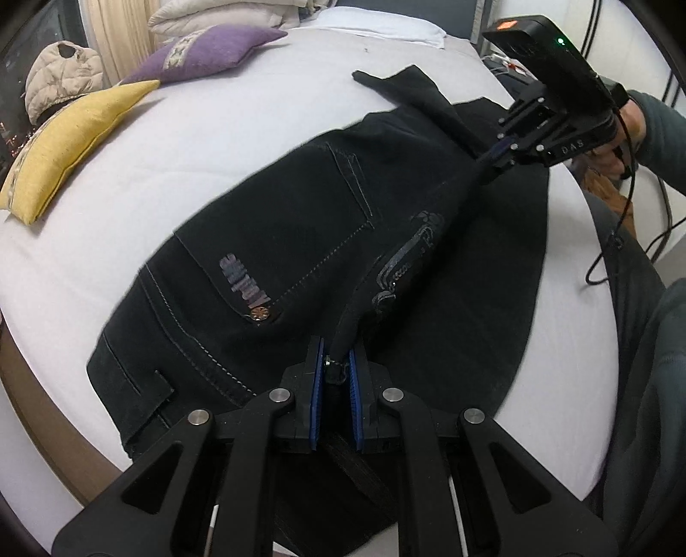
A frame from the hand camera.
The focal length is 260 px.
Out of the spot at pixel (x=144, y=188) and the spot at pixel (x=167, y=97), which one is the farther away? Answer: The spot at pixel (x=167, y=97).
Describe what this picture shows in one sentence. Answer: A gripper with blue-lined jaws pinches a dark garment laid on a white bed, while a person's hand at the right holds another handheld device at the garment's far side, with yellow and purple pillows in the background.
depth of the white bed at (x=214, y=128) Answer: I'd estimate 312 millimeters.
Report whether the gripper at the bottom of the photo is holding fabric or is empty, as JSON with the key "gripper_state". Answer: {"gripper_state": "holding fabric"}
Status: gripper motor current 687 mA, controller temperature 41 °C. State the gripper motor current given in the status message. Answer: 687 mA
